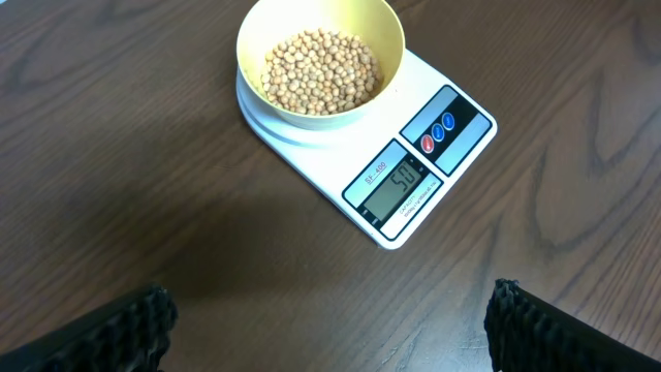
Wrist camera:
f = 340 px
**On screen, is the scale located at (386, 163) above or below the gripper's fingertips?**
In the image, the scale located at (386, 163) is above the gripper's fingertips.

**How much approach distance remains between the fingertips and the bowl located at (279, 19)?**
22.5 cm from the fingertips.

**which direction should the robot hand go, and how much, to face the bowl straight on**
4.2 cm left and 7.5 cm up, roughly.

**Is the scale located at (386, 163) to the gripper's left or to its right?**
It's right for the scale.

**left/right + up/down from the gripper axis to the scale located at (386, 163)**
Move 4.4 cm right and 3.1 cm down.

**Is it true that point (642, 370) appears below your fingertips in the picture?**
Yes.

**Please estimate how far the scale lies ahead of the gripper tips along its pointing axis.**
18.2 cm along the approach axis.

